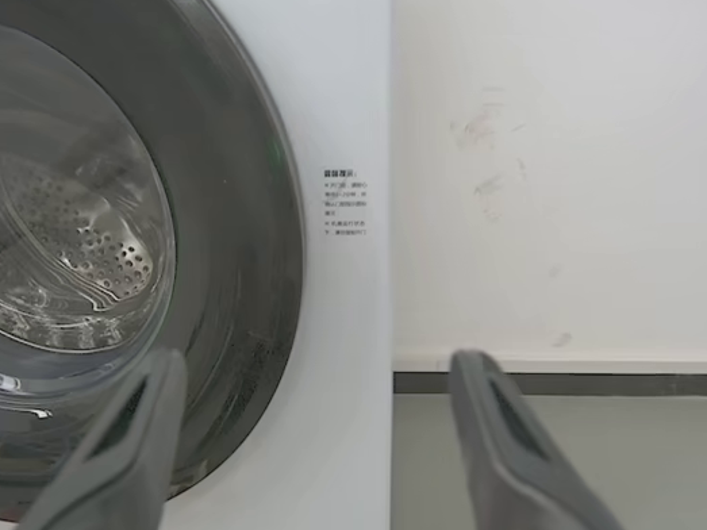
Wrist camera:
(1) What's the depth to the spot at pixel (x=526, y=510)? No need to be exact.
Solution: about 3 inches
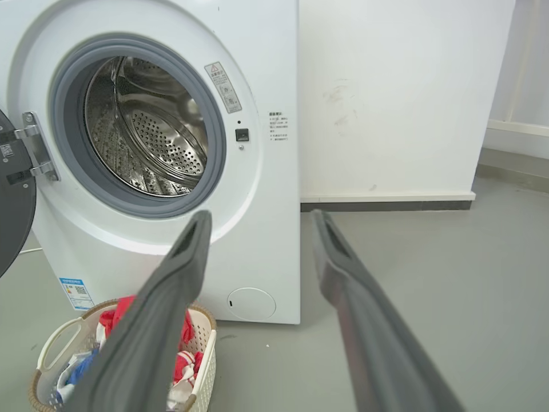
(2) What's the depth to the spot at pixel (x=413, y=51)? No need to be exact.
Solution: about 36 inches
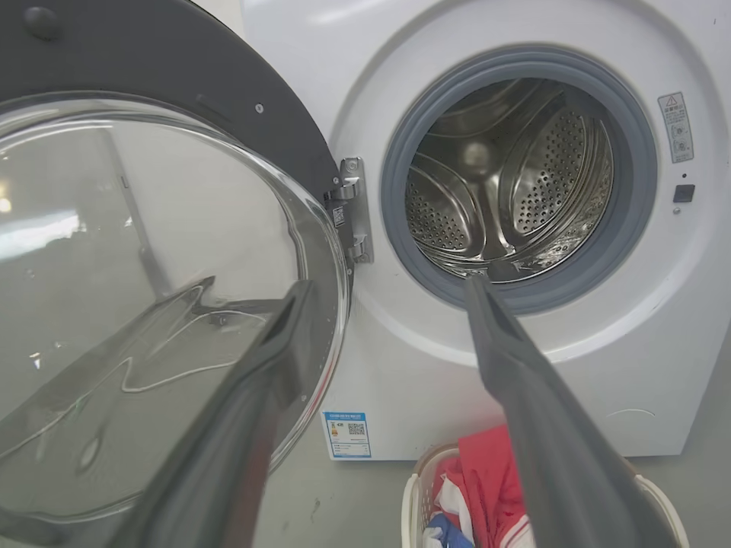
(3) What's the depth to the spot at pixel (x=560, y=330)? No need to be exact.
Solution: about 20 inches
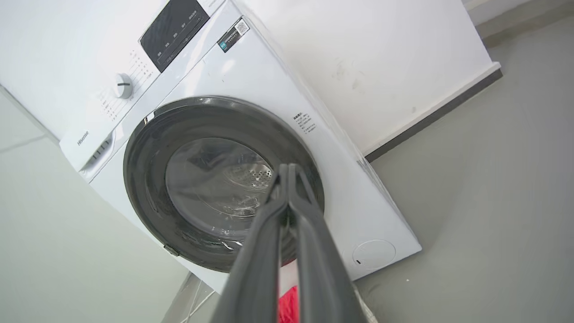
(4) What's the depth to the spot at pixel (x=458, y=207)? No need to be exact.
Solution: about 25 inches
